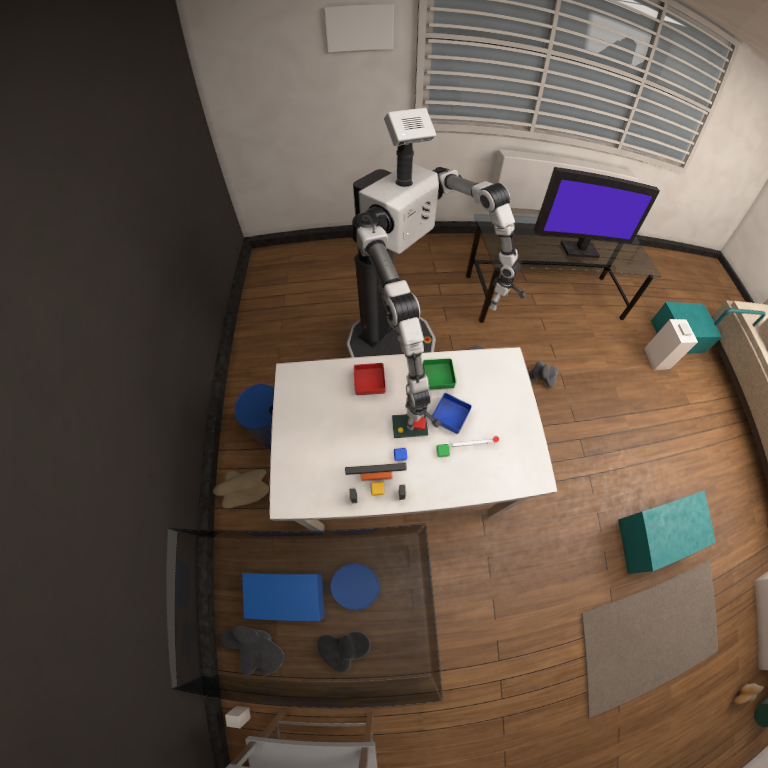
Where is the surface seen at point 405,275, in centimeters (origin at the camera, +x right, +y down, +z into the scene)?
(17.8, -89.7, 297.0)

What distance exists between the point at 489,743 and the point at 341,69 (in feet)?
14.310

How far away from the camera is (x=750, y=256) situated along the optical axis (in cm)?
281.8

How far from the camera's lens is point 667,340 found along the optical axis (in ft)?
7.604

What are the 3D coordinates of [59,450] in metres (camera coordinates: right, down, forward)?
(-1.136, 0.233, 0.932)

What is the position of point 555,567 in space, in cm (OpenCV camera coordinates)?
(103.1, 110.3, 187.6)

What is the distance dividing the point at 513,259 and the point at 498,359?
491 mm

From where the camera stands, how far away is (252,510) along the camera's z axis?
2.072m

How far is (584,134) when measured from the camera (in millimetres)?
2273

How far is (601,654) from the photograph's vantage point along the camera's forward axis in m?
1.556

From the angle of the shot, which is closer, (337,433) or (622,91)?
(337,433)

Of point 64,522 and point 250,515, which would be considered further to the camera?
point 250,515

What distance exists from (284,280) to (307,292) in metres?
0.268

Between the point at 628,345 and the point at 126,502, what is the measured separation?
11.689ft

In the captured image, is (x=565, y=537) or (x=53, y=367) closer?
(x=53, y=367)

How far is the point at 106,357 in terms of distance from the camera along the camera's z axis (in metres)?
1.257

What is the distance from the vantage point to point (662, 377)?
8.184 ft

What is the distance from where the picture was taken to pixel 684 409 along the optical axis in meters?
2.349

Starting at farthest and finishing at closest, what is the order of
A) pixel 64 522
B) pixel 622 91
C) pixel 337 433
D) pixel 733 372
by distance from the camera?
pixel 733 372
pixel 622 91
pixel 337 433
pixel 64 522

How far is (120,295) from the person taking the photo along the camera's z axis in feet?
4.439

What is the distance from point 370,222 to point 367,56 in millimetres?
1743

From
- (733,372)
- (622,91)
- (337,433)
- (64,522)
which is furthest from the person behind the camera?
(733,372)

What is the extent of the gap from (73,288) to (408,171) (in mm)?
1366
